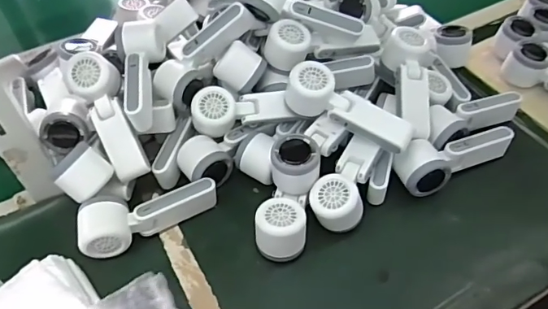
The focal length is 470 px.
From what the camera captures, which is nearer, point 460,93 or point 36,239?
point 36,239

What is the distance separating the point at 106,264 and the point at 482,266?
1.453ft

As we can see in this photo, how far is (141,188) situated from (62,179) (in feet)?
0.346

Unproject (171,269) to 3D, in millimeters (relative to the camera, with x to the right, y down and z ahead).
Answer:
(-121, 135, 551)

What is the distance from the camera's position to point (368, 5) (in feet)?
2.298

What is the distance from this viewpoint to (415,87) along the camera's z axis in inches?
24.32

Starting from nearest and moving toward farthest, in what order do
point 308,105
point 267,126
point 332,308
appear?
1. point 332,308
2. point 308,105
3. point 267,126

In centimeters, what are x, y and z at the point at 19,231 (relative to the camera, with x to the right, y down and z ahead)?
(-31.6, 9.5, 58.2)

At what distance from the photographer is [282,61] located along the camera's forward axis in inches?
24.91

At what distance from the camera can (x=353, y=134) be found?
606mm

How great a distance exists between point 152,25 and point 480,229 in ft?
1.630

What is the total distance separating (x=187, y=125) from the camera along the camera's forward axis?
64.0 cm

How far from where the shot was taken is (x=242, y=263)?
0.555m

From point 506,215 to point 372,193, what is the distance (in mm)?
169

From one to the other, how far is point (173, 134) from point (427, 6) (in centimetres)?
75.6

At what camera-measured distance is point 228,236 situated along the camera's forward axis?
0.580m

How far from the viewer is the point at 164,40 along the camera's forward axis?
65.5cm

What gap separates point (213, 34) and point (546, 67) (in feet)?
1.638

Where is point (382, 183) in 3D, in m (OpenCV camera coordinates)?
(0.134, 0.036, 0.579)

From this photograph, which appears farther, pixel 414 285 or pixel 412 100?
pixel 412 100

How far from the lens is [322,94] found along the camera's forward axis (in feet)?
1.886

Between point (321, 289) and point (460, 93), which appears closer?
point (321, 289)

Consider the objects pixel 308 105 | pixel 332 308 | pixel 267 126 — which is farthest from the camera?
pixel 267 126
